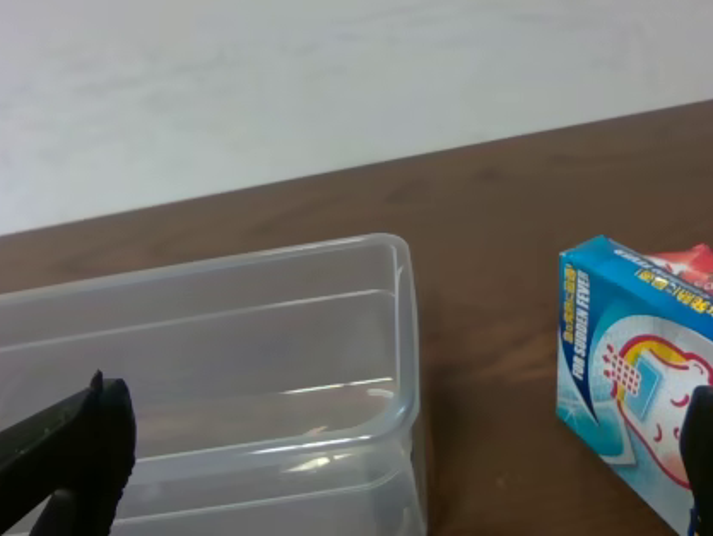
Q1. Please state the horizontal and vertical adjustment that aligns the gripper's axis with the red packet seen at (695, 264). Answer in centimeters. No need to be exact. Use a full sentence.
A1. The alignment correction needed for the red packet seen at (695, 264) in the tool frame is 17 cm to the right and 9 cm down.

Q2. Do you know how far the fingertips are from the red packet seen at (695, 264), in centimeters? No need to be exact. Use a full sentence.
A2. The gap from the gripper tips to the red packet seen at (695, 264) is around 29 cm.

